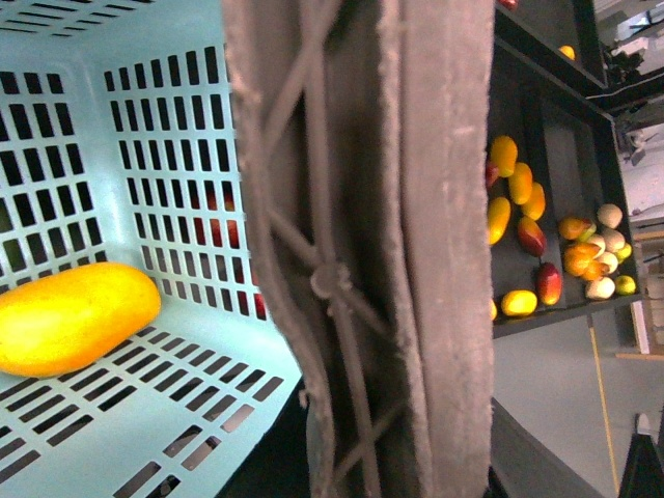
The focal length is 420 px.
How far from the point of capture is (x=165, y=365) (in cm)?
28.2

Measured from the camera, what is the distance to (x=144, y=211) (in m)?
0.31

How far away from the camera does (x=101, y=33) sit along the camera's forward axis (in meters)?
0.25

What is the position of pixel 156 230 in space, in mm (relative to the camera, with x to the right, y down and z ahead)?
(-135, -19, 318)

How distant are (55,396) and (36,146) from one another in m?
0.16

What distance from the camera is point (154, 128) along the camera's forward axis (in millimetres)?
285

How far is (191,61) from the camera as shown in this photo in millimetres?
258

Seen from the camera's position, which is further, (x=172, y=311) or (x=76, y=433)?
(x=172, y=311)

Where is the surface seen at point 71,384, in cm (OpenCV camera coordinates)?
(-16.7, 8.3, 26.4)

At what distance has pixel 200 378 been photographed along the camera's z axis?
268mm

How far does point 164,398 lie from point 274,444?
20.7 centimetres

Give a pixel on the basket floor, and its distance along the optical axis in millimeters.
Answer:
(130, 376), 271 millimeters

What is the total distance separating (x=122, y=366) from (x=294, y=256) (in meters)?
0.26

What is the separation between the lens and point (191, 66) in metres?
0.26

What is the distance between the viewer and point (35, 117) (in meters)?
0.27

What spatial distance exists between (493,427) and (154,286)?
279 mm
